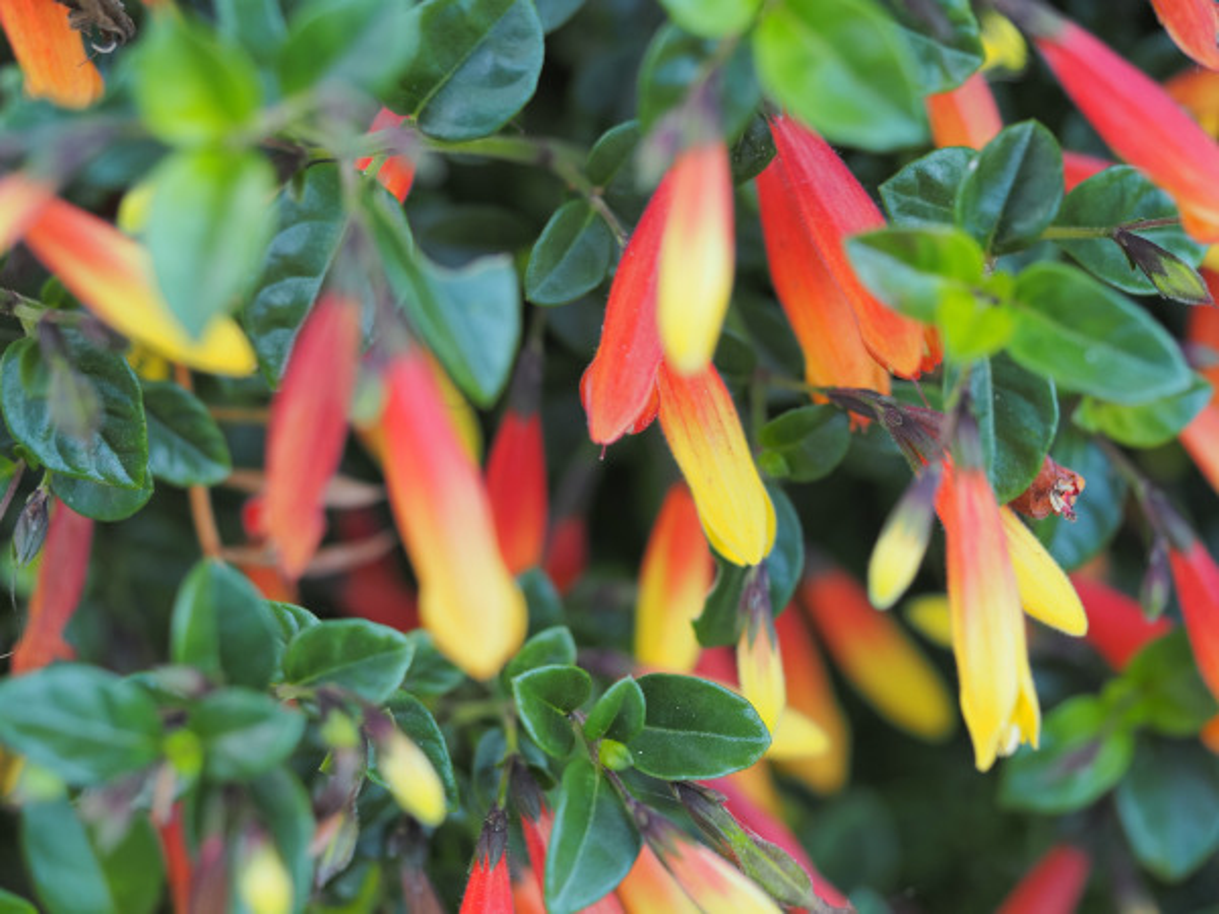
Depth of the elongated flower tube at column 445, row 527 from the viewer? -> about 12 centimeters
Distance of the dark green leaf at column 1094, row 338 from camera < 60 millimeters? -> no
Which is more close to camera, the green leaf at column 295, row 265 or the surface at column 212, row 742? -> the surface at column 212, row 742
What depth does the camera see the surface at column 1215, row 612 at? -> about 18 centimeters
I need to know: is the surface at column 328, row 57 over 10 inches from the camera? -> no
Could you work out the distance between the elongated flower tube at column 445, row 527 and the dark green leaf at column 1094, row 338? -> about 5 centimeters
